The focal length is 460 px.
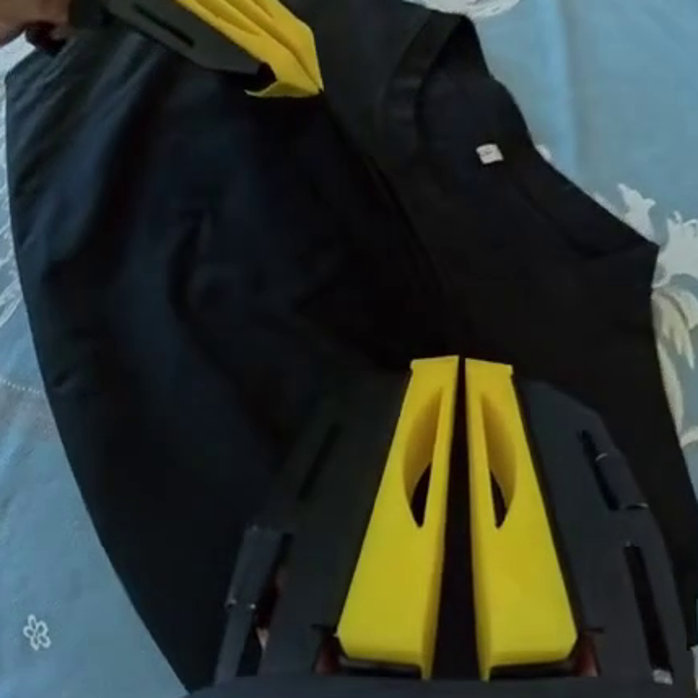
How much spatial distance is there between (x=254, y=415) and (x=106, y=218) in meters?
0.186

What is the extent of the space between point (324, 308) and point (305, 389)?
5.2 cm

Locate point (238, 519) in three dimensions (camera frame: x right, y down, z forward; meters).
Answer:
(-0.069, 0.099, 0.262)

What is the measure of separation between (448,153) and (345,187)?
0.256 ft

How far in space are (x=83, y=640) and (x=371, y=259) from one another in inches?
12.46

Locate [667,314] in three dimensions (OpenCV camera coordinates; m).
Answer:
(0.230, -0.029, 0.279)

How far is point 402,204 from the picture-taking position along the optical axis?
304 millimetres

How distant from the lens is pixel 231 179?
0.317 m

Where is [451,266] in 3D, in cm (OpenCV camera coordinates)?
(6.5, -5.5, 29.1)

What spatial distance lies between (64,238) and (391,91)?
267mm

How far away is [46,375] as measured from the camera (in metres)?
0.292

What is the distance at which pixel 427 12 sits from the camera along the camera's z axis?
1.078ft

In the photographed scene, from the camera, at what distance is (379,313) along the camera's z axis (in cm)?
28.7

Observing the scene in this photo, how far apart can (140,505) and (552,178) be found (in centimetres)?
35.6

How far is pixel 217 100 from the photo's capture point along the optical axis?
334 millimetres

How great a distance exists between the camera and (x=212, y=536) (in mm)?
259

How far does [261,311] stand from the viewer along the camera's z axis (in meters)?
0.292

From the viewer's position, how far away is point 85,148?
33.2 centimetres
